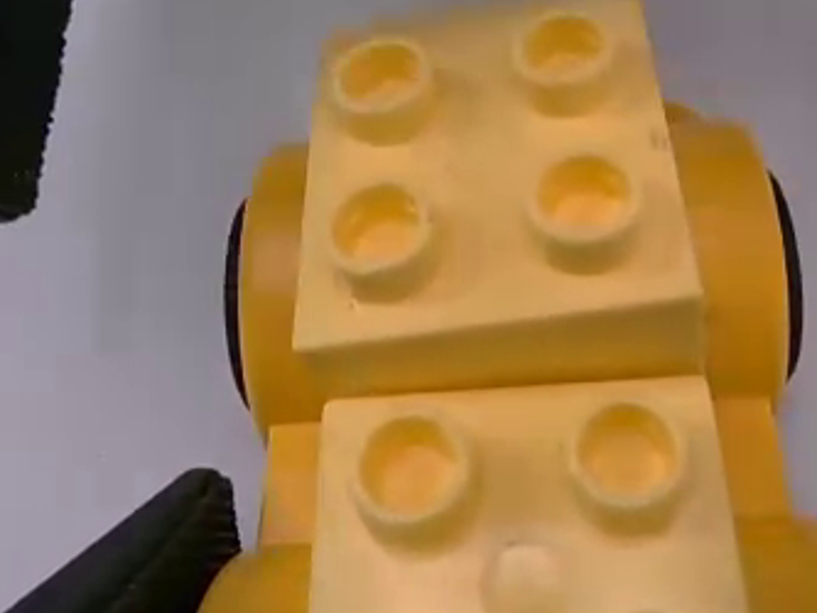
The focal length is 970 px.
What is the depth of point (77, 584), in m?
0.069
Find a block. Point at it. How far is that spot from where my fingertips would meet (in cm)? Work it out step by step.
Where the fingertips would meet: at (537, 520), depth ≈ 9.5 cm
Block: at (523, 572), depth ≈ 6.9 cm
Ahead = object depth - fingertip depth = 6.9 - 9.5 = -2.6 cm
Right of the fingertips ≈ -0.1 cm
Down from the fingertips ≈ -0.6 cm
Distance = √(ahead² + right² + down²) = √((-2.6)² + (-0.1)² + (-0.6)²) = 2.7 cm
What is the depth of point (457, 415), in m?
0.076
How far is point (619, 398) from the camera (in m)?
0.076
